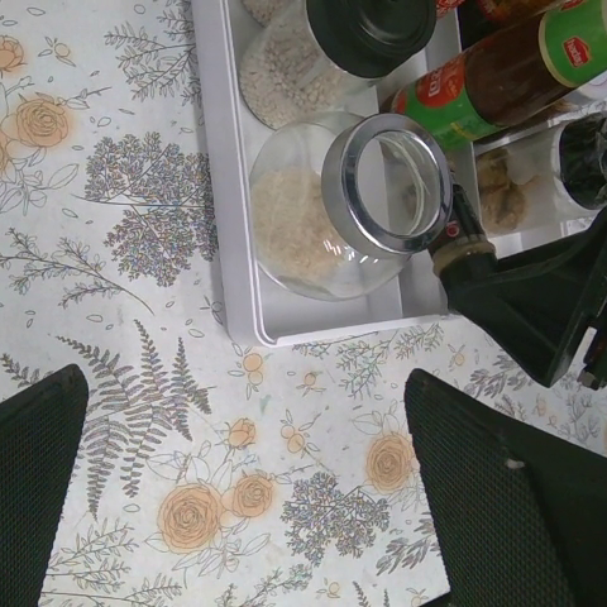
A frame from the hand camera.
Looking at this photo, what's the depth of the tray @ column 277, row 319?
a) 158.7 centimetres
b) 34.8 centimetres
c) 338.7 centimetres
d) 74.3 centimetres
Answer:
b)
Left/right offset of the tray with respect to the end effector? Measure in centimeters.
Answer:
1.6 centimetres to the right
